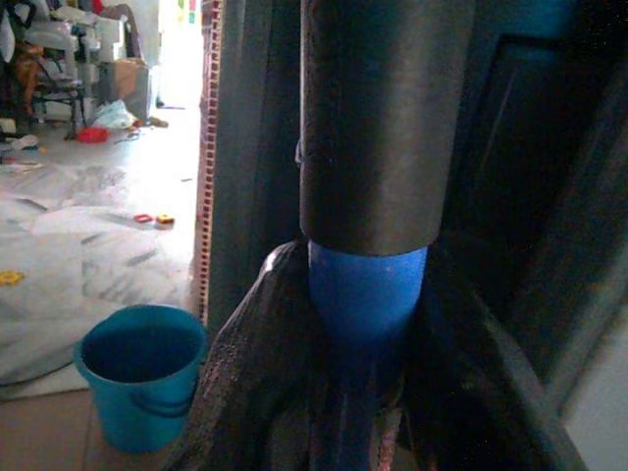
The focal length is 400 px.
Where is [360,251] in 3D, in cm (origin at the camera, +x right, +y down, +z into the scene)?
(0.7, 0.3, 6.1)

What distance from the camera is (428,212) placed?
62 mm

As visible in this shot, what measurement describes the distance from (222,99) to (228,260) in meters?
0.40

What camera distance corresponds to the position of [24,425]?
35.40 inches

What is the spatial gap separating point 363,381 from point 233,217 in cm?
92.6

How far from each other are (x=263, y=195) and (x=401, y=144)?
0.89 metres

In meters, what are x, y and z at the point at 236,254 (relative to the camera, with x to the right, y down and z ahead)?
(-0.197, 0.061, 1.012)

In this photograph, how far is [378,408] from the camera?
0.07 m

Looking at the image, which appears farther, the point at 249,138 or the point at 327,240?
the point at 249,138

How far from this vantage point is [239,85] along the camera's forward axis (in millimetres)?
842

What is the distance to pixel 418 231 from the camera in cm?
6.2

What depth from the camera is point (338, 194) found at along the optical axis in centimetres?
6.1

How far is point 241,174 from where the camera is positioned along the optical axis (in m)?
0.93

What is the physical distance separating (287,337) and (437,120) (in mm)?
40

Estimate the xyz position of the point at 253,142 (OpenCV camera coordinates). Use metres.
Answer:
(-0.137, -0.197, 0.897)

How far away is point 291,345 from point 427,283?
0.03 m

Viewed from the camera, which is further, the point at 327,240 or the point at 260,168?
the point at 260,168

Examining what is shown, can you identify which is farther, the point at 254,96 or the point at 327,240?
the point at 254,96

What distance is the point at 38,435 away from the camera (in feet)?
2.90

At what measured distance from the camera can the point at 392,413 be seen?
0.255 feet
